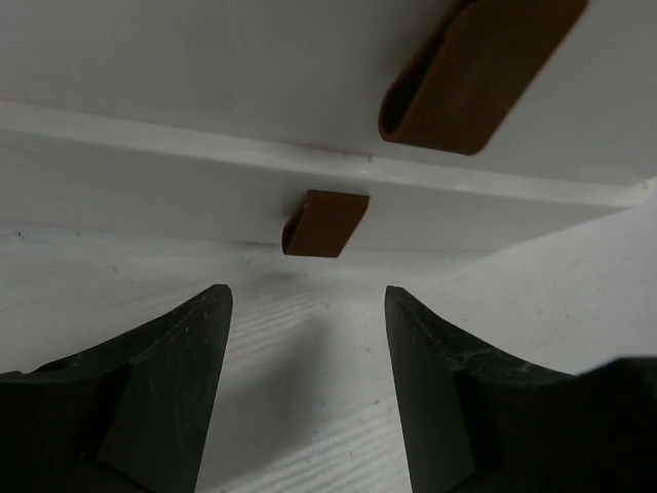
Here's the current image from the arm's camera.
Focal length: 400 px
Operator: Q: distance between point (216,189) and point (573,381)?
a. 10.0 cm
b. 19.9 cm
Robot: a
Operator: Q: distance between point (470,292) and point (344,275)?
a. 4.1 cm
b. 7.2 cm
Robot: b
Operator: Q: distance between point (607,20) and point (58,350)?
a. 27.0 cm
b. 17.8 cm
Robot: b
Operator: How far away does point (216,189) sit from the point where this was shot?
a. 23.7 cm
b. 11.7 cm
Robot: b
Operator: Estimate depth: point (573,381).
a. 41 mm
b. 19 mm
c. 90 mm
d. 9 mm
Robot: a
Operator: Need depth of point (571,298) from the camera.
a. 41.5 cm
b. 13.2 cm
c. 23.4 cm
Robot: c
